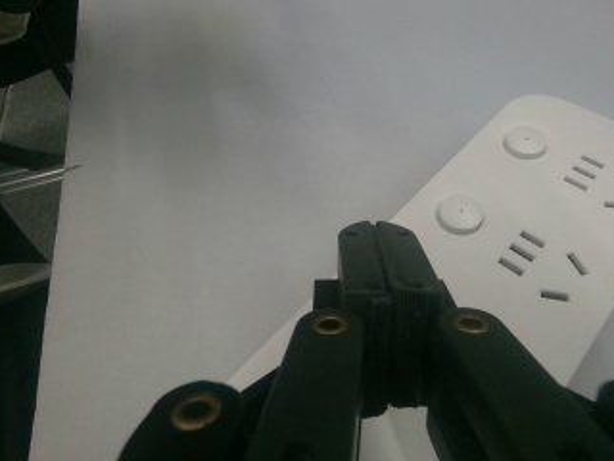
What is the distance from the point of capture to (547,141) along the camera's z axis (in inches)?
5.95

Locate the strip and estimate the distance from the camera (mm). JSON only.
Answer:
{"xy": [582, 219], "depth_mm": 130}

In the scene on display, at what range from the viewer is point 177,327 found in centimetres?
16.3

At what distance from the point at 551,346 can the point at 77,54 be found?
0.31 metres

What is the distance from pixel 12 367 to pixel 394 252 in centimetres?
23.5

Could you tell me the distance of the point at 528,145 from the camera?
0.15m

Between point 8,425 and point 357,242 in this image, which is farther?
point 8,425

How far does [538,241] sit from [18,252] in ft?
1.23

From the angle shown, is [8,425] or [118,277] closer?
[118,277]

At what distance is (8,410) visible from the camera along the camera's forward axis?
8.31 inches

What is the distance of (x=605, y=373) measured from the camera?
0.13 m

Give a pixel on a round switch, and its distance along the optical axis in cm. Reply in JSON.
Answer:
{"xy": [459, 214], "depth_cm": 13.6}

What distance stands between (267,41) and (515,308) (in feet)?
0.73

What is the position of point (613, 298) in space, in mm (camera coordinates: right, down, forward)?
(88, 20, 115)

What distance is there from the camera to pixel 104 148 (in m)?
0.23

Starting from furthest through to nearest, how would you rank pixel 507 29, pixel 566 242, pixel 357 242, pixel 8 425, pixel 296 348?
pixel 507 29
pixel 8 425
pixel 566 242
pixel 357 242
pixel 296 348

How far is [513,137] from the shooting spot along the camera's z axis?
0.499 feet

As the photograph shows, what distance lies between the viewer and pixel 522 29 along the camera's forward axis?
0.25 metres

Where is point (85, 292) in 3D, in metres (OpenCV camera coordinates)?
(-0.091, 0.026, 0.176)
